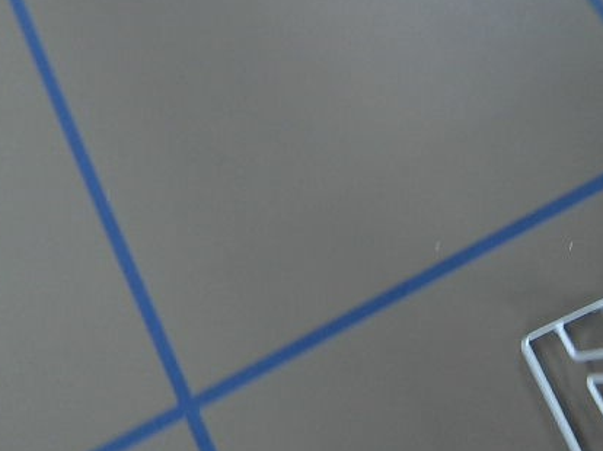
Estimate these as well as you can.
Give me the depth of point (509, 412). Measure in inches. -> approximately 17.5 in
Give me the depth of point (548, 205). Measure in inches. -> approximately 18.7 in
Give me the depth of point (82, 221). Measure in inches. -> approximately 19.6 in
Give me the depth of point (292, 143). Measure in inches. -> approximately 19.7 in
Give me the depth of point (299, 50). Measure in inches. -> approximately 20.4 in
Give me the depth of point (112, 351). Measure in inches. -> approximately 18.7 in
